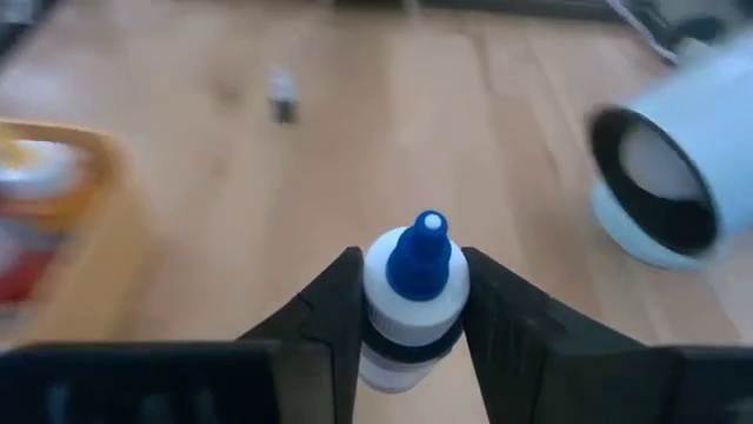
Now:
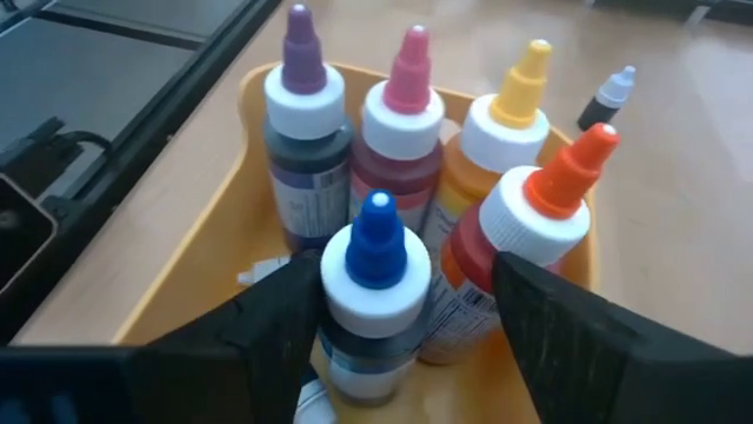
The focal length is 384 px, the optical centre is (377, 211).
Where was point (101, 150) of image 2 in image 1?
out of view
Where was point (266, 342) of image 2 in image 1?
on the gripper
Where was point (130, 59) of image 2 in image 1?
out of view
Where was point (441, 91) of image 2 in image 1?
[31, 126]
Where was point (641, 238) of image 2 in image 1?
[291, 205]
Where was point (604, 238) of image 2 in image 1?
[259, 210]
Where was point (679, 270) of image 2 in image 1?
[312, 224]
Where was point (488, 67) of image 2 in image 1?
[208, 84]
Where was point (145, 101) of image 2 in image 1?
out of view
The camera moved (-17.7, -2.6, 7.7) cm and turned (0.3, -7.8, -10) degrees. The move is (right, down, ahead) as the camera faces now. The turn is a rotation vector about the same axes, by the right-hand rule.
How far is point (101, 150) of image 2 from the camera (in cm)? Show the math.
Match in image 1: out of view, so can't triangulate
Estimated depth ≈ 21.8 cm
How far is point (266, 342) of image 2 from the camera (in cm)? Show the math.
Match in image 1: it moves with the camera, so can't triangulate
Estimated depth ≈ 6.6 cm
